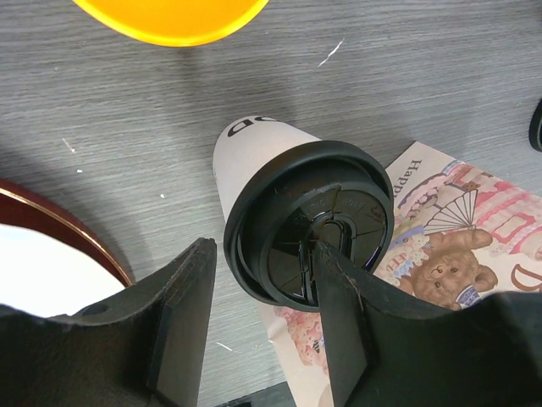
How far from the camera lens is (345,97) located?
25.6 centimetres

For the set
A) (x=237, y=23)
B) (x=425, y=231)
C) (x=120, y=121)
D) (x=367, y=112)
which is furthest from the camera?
(x=367, y=112)

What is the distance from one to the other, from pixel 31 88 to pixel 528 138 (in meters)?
0.440

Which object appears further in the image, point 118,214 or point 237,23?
point 118,214

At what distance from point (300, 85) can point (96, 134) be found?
0.464 feet

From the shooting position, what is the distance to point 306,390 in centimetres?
22.7

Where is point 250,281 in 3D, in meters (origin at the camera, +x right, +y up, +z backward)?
(-0.010, -0.036, -0.158)

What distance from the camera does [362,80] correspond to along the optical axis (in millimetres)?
254

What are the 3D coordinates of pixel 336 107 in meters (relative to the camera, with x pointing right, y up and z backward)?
(0.050, 0.076, -0.258)

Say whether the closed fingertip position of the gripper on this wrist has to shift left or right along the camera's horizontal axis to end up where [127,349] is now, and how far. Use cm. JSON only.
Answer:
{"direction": "left", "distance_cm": 2.1}

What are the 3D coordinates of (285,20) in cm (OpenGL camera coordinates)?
(0.9, 12.0, -21.6)

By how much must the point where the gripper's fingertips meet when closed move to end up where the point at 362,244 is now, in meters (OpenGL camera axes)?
(0.047, -0.001, -0.012)

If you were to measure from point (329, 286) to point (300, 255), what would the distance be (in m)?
0.040

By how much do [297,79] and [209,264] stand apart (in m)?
0.161

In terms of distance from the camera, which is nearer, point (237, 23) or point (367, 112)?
point (237, 23)

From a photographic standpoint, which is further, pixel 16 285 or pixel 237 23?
pixel 16 285

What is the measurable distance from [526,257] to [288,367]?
0.172 metres

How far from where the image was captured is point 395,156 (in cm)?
30.1

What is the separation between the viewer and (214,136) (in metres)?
0.237

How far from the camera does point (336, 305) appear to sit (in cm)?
10.0

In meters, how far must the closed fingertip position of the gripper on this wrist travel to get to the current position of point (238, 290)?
0.179

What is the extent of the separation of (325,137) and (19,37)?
203mm

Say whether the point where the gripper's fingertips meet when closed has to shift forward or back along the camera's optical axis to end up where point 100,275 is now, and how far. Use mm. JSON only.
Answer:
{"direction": "forward", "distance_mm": 63}

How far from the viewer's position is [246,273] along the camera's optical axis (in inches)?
6.13

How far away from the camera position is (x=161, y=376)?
73 millimetres

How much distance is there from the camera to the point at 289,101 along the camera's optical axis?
0.243 m

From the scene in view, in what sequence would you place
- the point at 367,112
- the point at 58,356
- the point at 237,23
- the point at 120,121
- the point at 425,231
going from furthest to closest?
the point at 367,112, the point at 425,231, the point at 120,121, the point at 237,23, the point at 58,356
